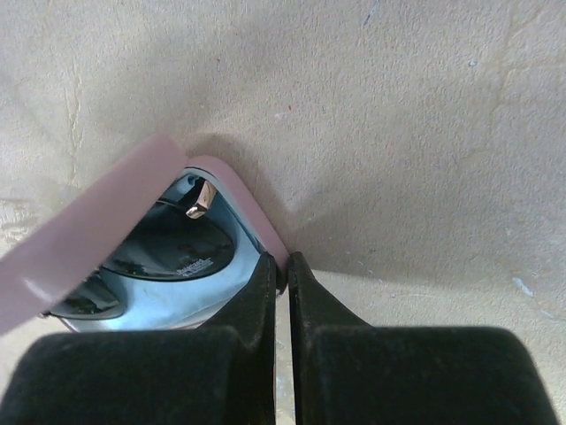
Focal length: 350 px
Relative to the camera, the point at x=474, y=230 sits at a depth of 120 millimeters.
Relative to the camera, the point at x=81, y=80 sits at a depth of 147 millimeters.
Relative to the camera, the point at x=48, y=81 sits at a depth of 154 millimeters.
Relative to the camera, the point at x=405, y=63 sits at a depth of 104 millimeters.
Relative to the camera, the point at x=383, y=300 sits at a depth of 146 millimeters.
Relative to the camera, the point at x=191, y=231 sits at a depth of 143 millimeters.
